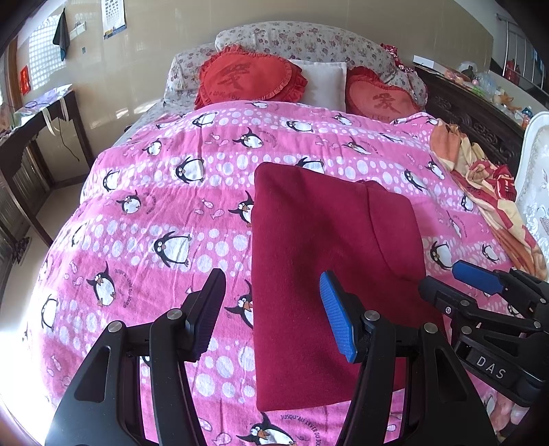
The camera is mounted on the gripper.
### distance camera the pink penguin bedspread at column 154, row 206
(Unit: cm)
28 centimetres

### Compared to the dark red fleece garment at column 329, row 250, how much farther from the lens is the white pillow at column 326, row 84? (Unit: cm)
49 centimetres

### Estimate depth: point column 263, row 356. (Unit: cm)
14 centimetres

